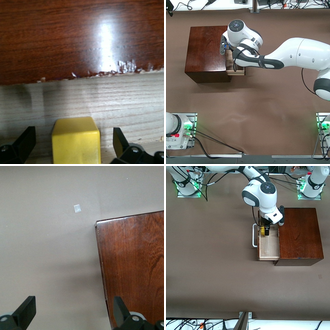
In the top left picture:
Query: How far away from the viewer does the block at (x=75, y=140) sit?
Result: 13.3 cm
